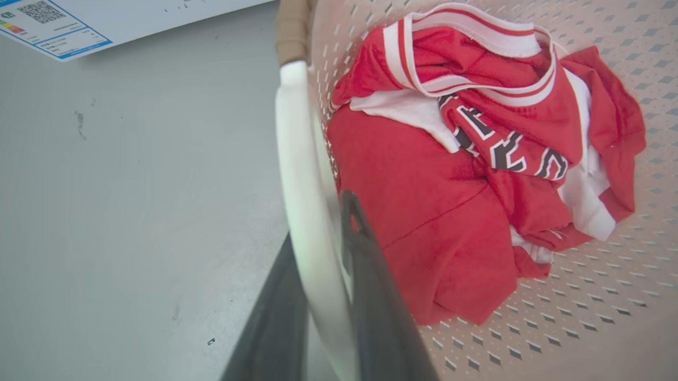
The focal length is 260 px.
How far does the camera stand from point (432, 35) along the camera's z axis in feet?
0.598

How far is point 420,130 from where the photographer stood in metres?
0.189

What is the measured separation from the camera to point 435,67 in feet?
0.606

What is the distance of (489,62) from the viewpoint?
0.181 m

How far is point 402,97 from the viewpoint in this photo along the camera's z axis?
0.198m

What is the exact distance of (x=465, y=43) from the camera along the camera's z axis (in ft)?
0.605

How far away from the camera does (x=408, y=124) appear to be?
0.190 meters
